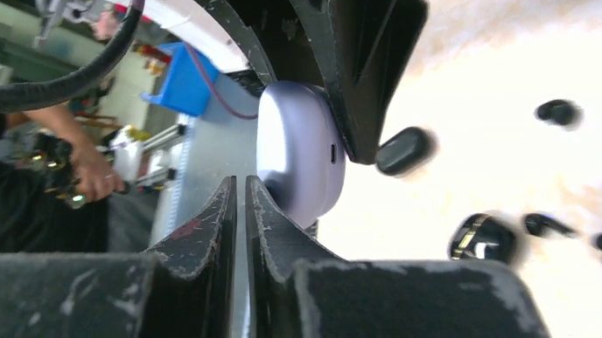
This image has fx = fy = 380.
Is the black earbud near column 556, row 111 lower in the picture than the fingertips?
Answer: No.
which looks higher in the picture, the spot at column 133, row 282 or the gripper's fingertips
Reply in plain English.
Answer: In the picture, the gripper's fingertips appear higher than the spot at column 133, row 282.
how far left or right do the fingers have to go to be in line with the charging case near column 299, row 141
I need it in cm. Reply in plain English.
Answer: In the left-right direction, the charging case near column 299, row 141 is displaced from the claw by 2.2 cm to the right.
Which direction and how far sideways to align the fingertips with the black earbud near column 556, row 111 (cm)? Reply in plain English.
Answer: The arm's lateral step to align the jaws with the black earbud near column 556, row 111 is 25.2 cm to the right.
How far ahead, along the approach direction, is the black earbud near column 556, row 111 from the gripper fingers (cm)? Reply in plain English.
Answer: Depth-wise, along the approach, the black earbud near column 556, row 111 lies in front of the fingers by 12.7 cm.
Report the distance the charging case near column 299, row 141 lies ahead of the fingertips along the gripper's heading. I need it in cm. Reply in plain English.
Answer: Moving straight along its axis, the tool tip reaches the level of the charging case near column 299, row 141 after 1.0 cm.
